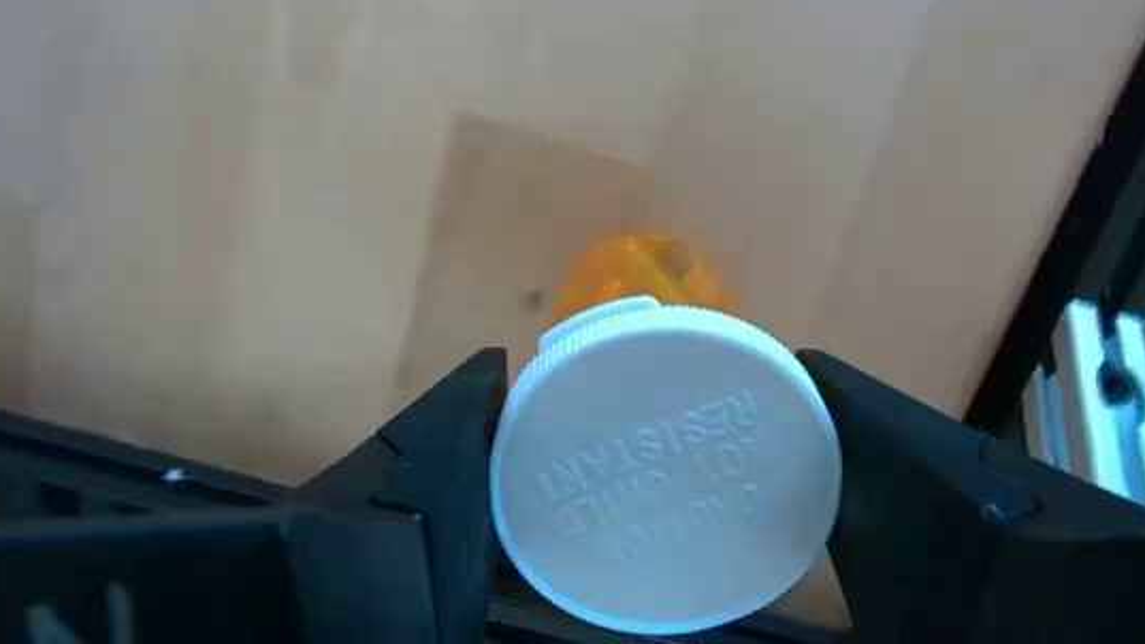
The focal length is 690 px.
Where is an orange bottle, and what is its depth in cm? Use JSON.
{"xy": [632, 267], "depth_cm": 14.7}
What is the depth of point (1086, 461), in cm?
14.9
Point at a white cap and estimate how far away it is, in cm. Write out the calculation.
Pixel: (668, 459)
Opposite edges: (498, 433), (835, 509)
Span in pixels = √((835 - 498)² + (509 - 433)²) = 345 px
Physical span ≈ 4.4 cm
Distance = focal length × physical span / span in pixels = 690 × 4.4 / 345 = 8.8 cm
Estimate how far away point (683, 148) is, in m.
0.161
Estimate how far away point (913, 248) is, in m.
0.167
